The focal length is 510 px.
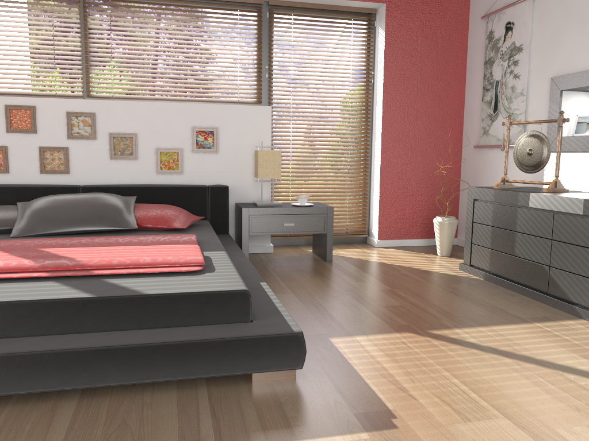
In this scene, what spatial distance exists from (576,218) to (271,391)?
188 centimetres

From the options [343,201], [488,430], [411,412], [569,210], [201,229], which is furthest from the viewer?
[343,201]

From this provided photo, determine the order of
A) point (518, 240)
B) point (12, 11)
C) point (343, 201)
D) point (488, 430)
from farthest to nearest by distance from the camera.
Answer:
point (343, 201) → point (12, 11) → point (518, 240) → point (488, 430)

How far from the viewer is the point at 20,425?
151 centimetres

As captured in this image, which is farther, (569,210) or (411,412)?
(569,210)

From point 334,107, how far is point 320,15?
31.2 inches

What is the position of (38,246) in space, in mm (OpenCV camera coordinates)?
(-1286, 128, 2559)

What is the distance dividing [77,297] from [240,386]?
0.64 meters

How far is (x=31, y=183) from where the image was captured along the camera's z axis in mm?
3767

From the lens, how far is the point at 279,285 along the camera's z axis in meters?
3.18

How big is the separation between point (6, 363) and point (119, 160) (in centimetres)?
253

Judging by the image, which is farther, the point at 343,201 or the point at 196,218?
the point at 343,201

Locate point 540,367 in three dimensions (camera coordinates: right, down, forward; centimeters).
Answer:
(96, 57, 199)

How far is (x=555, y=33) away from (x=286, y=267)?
2.49m

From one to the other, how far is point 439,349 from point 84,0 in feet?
12.1

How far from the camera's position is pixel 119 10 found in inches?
158

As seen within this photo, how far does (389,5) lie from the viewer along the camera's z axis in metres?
4.34

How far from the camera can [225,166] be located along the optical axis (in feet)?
13.4

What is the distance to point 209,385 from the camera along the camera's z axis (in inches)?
70.6

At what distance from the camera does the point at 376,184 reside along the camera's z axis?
4598 mm

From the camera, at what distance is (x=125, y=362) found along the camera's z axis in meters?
1.66

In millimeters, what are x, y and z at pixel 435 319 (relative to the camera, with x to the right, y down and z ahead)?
(705, 497, 2555)

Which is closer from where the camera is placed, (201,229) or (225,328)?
(225,328)
